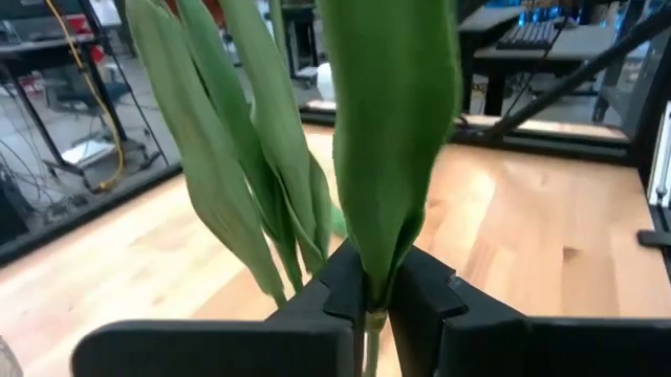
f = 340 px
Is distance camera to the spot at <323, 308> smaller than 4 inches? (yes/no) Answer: yes
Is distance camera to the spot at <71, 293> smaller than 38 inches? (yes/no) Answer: yes
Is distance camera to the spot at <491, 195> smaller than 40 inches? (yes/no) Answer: yes
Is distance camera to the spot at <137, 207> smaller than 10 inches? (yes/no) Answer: no
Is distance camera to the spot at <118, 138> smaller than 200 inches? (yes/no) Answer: yes
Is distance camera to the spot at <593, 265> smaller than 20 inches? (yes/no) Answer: yes
